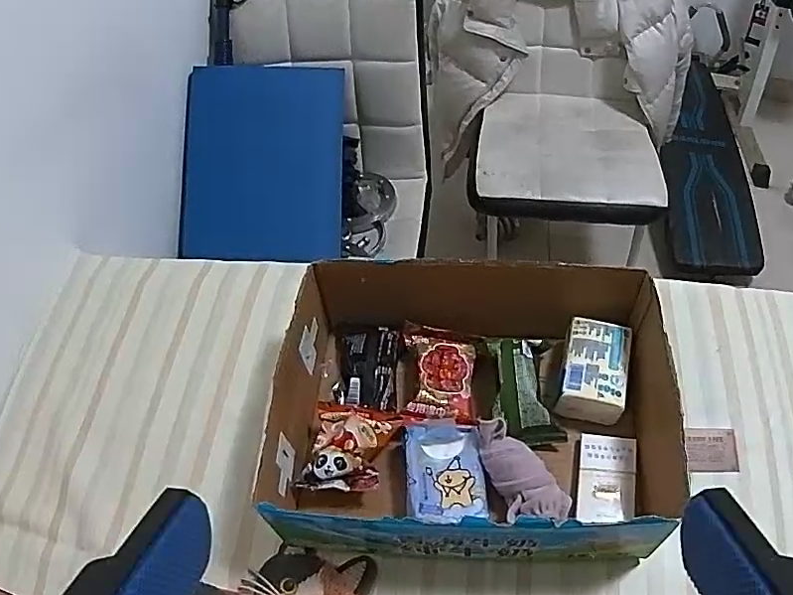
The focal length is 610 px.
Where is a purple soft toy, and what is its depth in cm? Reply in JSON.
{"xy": [523, 483], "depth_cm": 51.2}
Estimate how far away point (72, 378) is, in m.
0.637
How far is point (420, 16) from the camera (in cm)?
103.3
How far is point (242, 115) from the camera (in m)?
1.032
